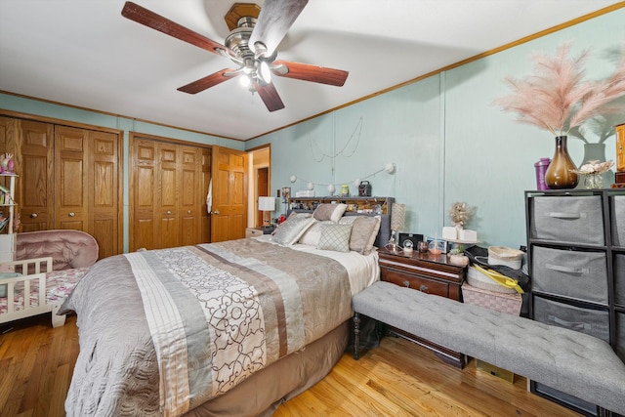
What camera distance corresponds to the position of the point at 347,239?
96.7 inches

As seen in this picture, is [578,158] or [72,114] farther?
[72,114]

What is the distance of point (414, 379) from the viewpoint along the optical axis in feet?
5.78

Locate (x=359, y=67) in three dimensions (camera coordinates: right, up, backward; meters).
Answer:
(0.48, 1.41, -2.47)

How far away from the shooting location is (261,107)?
3.48 m

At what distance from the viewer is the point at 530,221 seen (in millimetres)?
1706

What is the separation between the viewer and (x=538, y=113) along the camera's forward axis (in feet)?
5.66

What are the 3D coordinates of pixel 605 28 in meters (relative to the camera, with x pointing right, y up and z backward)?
(2.08, 1.28, -1.74)

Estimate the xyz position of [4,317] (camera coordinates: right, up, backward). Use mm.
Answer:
(-2701, -959, -2150)

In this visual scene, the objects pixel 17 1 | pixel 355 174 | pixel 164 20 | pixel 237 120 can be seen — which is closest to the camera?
pixel 164 20

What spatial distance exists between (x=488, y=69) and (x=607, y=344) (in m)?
2.18

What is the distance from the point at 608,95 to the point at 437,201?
51.7 inches

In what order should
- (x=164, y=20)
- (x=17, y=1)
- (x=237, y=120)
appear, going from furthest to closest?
1. (x=237, y=120)
2. (x=17, y=1)
3. (x=164, y=20)

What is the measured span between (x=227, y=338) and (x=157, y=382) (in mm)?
313

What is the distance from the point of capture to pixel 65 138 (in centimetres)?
349

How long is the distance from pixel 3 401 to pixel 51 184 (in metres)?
2.95

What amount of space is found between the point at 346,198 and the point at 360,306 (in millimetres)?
1531

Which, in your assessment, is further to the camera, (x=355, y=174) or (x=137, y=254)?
(x=355, y=174)

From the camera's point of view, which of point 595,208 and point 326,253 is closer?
point 595,208

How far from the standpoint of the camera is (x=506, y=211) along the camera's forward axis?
2137mm

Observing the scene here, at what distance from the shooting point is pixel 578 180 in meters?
1.75

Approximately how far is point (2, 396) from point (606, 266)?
12.5 feet

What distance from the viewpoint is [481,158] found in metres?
2.27
